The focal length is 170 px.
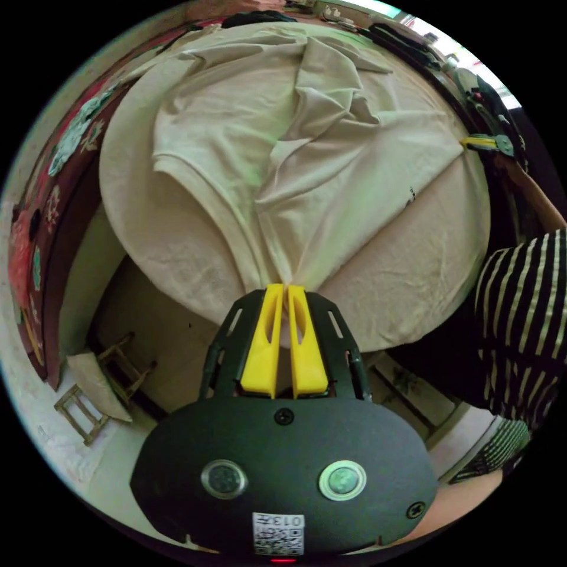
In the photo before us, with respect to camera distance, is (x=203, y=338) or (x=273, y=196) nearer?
(x=273, y=196)

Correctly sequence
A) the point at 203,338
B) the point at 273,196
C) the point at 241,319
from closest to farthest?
the point at 241,319 → the point at 273,196 → the point at 203,338

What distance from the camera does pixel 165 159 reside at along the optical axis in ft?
0.339

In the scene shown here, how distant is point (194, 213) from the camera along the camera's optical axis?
0.136 meters

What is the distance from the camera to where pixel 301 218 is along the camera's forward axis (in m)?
0.149

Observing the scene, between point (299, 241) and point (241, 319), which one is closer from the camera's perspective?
point (241, 319)

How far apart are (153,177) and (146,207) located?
0.116 ft

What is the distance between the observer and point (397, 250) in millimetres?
170

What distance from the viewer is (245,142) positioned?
126 millimetres

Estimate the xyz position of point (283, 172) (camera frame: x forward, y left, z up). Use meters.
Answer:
(0.142, 0.002, 0.113)

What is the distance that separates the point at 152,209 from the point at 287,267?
15.7 cm

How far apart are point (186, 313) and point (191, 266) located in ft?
2.676

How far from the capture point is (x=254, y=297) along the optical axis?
0.338ft

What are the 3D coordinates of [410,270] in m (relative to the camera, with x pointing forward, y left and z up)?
(0.176, -0.159, 0.021)

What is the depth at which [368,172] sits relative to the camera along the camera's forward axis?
0.474 ft

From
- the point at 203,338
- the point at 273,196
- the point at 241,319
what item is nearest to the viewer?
the point at 241,319

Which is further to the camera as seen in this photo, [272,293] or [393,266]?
[393,266]

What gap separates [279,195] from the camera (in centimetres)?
14.0

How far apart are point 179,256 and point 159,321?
0.943 metres

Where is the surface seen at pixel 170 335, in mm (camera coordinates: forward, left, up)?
(813, 677, -284)

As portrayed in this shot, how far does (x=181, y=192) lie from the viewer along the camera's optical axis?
0.426 ft

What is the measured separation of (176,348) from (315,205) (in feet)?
3.481

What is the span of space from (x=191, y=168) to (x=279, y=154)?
0.281 ft
